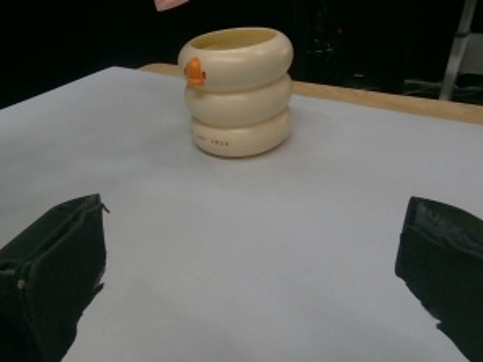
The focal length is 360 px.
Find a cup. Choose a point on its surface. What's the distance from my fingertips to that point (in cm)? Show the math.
Where the fingertips would meet: pixel (242, 216), depth ~ 11.2 cm
Cup: pixel (235, 61), depth ~ 28.3 cm
Ahead = object depth - fingertip depth = 28.3 - 11.2 = 17.1 cm
Right of the fingertips ~ 0.8 cm
Down from the fingertips ~ -11.4 cm
Distance = sqrt(ahead**2 + right**2 + down**2) = sqrt(17.1**2 + 0.8**2 + (-11.4)**2) = 20.6 cm
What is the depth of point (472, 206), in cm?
24.8
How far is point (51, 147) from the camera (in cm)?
40.9
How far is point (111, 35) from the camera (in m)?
0.817
